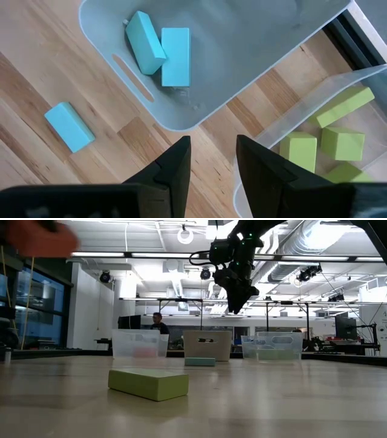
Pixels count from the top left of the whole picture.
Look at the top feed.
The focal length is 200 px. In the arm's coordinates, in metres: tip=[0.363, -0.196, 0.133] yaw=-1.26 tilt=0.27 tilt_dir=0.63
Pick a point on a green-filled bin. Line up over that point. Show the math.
Green-filled bin: pixel (361, 77)
Spot straight below the gripper: (215, 113)
Gap right in the picture ≈ 0.130 m
Gap up in the picture ≈ 0.040 m
Picture right, in the arm's axes = (cos(yaw), sin(yaw)) = (cos(-1.26), sin(-1.26)) = (0.306, -0.952)
Picture up, in the arm's axes = (-sin(yaw), cos(yaw)) = (0.952, 0.306)
Move = gap right × picture right + gap up × picture up = 0.130 × (0.306, -0.952) + 0.040 × (0.952, 0.306) = (0.078, -0.112) m
Goal = tip + move = (0.363, -0.196) + (0.078, -0.112) = (0.441, -0.308) m
Distance to move = √(0.078² + (-0.112)²) = 0.136 m
Lined up before moving (within 0.02 m)? 0.136 ≥ 0.02, so no
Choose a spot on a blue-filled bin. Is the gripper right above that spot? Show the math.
Blue-filled bin: pixel (254, 36)
Spot straight below the gripper: (215, 113)
Gap right in the picture ≈ 0.045 m
Gap up in the picture ≈ 0.092 m
Picture right, in the arm's axes = (cos(yaw), sin(yaw)) = (cos(-1.26), sin(-1.26)) = (0.306, -0.952)
Picture up, in the arm's axes = (-sin(yaw), cos(yaw)) = (0.952, 0.306)
Move = gap right × picture right + gap up × picture up = 0.045 × (0.306, -0.952) + 0.092 × (0.952, 0.306) = (0.101, -0.015) m
Goal = tip + move = (0.363, -0.196) + (0.101, -0.015) = (0.464, -0.211) m
Distance to move = √(0.101² + (-0.015)²) = 0.102 m
Lined up (within 0.02 m)? 0.102 ≥ 0.02, so no
